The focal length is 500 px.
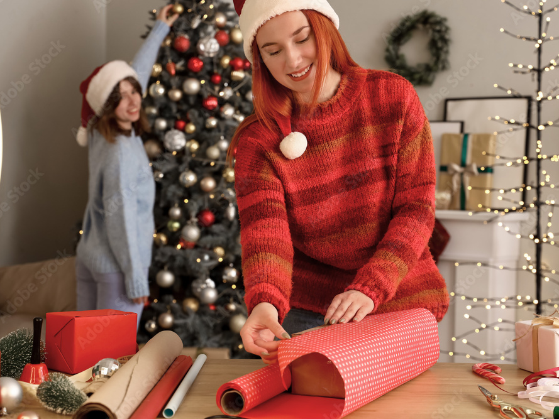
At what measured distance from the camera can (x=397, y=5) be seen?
11.3 feet

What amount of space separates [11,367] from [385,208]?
0.75 meters

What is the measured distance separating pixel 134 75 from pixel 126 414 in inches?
91.7

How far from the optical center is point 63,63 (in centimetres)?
353

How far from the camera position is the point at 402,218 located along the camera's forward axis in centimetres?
99

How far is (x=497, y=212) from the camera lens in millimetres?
3014

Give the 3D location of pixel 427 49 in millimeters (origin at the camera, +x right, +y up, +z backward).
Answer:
(990, 1066, -3379)

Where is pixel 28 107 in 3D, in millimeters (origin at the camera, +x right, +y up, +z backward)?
(-1629, 665, -3254)

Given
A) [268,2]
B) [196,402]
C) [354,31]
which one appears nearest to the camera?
[196,402]

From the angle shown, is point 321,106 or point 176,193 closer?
point 321,106

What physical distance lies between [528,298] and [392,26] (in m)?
1.99

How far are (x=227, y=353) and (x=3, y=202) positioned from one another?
5.72ft

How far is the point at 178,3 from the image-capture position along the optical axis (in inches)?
115

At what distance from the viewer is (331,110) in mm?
1086

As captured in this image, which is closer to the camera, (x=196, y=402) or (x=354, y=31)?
(x=196, y=402)

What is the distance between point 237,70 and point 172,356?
2.32 meters

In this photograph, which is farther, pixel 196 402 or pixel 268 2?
pixel 268 2

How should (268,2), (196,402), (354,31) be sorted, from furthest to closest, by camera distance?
1. (354,31)
2. (268,2)
3. (196,402)

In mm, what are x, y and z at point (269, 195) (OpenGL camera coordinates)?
(-20, 28, -1014)

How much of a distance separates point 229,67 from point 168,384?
2440 mm

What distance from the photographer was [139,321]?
294 centimetres

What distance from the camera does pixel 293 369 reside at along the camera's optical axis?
0.71 metres

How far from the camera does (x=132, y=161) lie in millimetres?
2480
